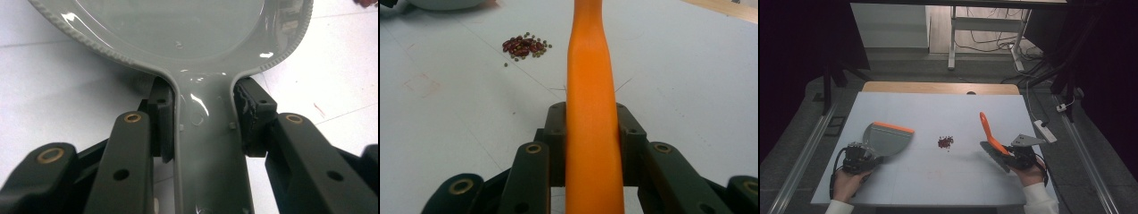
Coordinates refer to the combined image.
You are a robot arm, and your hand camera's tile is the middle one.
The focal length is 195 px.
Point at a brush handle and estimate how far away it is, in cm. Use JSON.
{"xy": [592, 111], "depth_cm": 8.7}
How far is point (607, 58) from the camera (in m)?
0.109
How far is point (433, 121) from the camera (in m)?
0.205
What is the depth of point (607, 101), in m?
0.090
